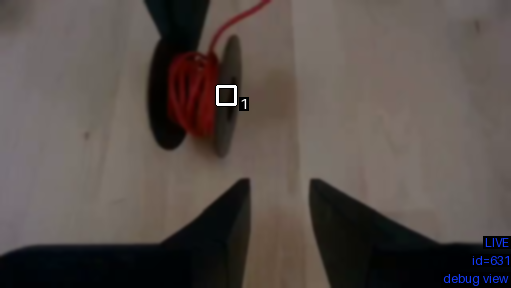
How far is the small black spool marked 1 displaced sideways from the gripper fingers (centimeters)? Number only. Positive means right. -2.8
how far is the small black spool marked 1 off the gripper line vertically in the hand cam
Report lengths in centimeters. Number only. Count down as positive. -3.2
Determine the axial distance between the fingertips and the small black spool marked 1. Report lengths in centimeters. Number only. 5.0
